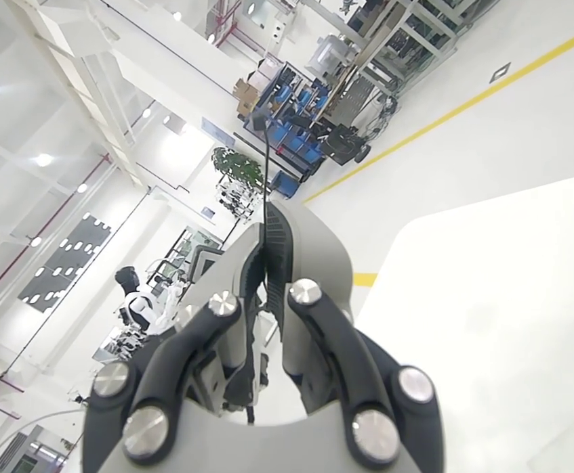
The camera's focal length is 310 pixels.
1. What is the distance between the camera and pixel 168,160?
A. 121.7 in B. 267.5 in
B
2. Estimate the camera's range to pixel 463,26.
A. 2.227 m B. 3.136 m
B
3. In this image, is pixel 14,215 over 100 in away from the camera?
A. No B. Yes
B
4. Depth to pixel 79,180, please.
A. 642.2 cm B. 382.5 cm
A
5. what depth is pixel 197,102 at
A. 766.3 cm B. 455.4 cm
B
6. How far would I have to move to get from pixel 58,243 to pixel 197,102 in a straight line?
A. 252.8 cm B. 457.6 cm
B
